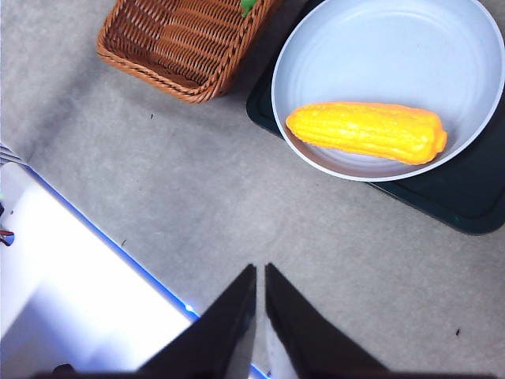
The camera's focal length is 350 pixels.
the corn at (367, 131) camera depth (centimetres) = 29.2
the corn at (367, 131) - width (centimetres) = 4.4
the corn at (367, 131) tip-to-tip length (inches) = 5.2
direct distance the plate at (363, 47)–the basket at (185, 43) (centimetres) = 21.4
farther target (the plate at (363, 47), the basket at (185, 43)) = basket
